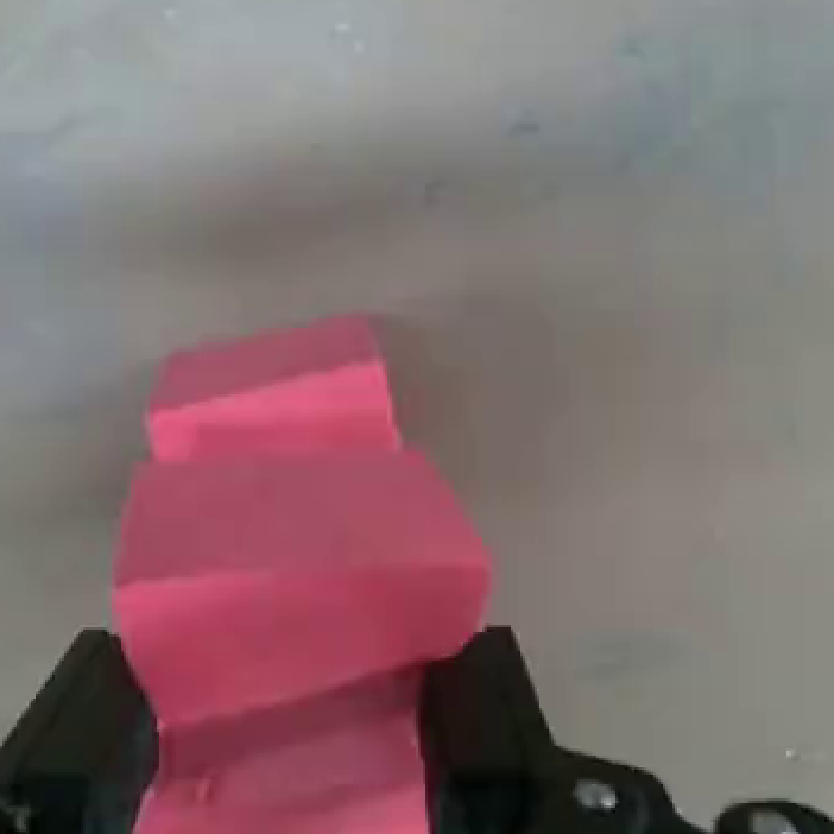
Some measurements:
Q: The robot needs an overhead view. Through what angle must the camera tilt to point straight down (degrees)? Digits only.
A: 20
